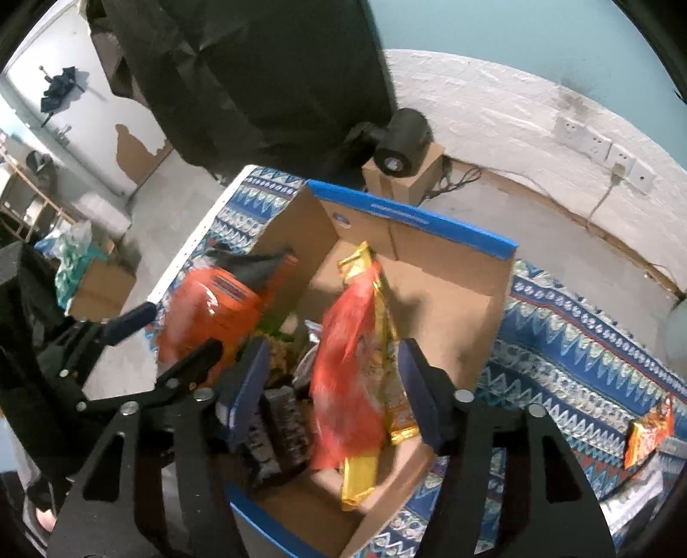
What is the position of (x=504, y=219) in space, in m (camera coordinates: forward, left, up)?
(0.651, -0.510, 0.175)

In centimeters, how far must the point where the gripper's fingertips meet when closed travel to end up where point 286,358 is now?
16.0

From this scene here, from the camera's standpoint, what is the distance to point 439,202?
74.8 cm

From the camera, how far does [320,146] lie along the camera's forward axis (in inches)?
23.14

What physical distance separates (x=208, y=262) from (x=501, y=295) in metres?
0.22

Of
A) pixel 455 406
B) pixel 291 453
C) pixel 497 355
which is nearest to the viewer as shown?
pixel 455 406

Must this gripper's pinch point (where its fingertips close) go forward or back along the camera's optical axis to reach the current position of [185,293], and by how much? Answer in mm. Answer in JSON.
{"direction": "forward", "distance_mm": 36}

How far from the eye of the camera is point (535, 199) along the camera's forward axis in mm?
624

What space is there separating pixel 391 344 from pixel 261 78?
1.601 ft

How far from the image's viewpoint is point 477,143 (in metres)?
0.63

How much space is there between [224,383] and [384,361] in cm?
16.7

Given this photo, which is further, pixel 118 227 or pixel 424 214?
pixel 118 227

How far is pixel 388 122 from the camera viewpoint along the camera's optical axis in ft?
2.31

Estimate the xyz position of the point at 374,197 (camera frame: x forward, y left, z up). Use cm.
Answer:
(23.1, -3.8, 7.3)

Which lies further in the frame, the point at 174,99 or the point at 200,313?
the point at 174,99

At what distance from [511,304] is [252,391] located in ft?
0.87

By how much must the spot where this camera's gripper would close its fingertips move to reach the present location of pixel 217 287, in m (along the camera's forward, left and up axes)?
(0.039, 0.079, 0.030)

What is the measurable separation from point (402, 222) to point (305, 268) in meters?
0.14

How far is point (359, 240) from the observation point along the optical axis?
32.1cm

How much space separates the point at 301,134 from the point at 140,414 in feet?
1.94

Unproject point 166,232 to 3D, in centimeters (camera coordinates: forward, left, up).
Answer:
(117.1, 85.6, 23.7)

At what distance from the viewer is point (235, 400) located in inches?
3.02

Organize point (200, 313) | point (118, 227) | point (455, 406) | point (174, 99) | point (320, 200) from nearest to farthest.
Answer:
point (455, 406) → point (200, 313) → point (320, 200) → point (174, 99) → point (118, 227)

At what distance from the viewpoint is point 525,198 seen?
643 mm

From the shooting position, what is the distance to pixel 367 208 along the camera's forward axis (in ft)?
0.82

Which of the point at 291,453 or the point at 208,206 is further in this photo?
the point at 208,206

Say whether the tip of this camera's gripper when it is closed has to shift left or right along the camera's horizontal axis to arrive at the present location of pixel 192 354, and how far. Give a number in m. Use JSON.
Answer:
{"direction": "left", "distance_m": 0.080}
